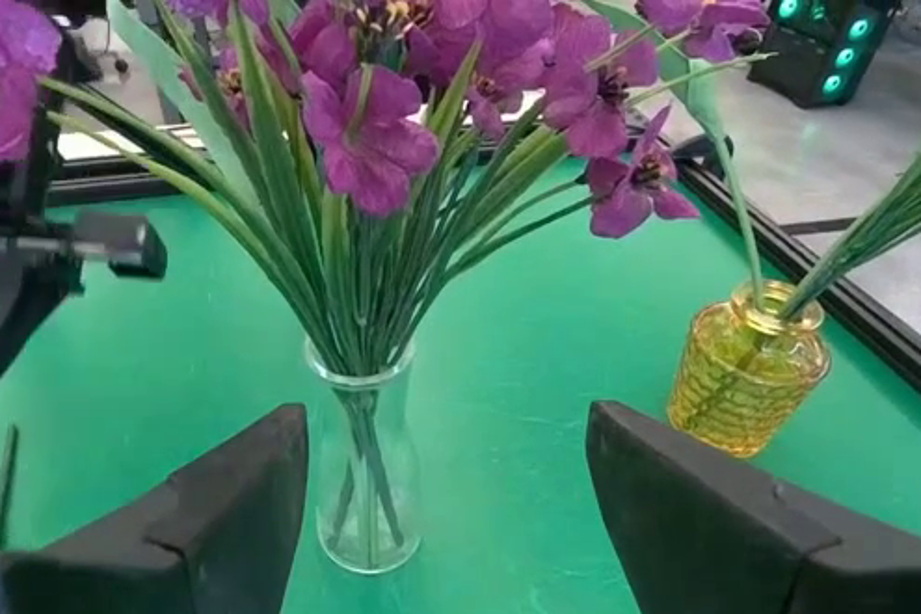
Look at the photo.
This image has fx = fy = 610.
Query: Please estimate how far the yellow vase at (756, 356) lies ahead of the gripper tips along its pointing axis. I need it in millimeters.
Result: 204 mm
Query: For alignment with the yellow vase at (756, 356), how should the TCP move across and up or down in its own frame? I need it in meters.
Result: 0.190 m right, then 0.071 m down
